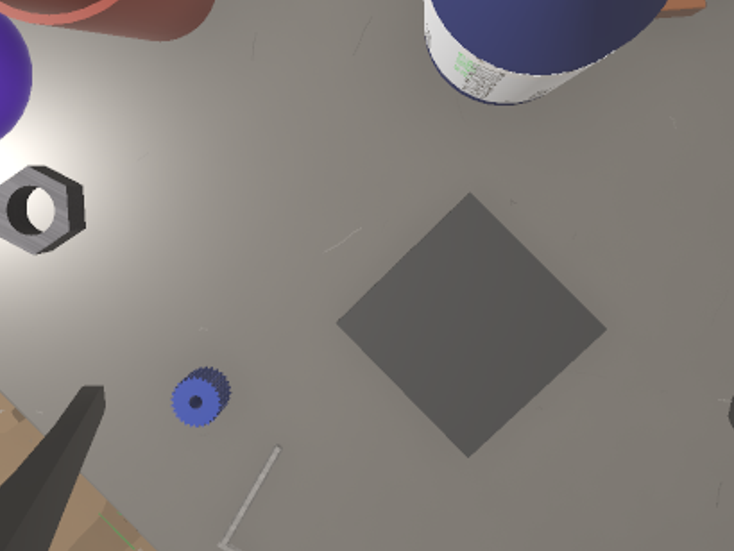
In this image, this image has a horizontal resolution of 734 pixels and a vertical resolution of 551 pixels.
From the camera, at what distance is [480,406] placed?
1.125ft

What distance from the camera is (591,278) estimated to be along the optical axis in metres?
0.338

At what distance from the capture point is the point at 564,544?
0.353 metres

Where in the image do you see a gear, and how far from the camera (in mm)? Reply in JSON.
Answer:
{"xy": [201, 396], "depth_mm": 337}

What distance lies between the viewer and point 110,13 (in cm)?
24.3

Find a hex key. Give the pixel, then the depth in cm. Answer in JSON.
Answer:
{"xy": [246, 507], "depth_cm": 35.7}

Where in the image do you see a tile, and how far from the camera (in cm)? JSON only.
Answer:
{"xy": [469, 324], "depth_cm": 33.9}

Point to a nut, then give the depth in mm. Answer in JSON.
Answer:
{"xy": [17, 210], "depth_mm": 343}
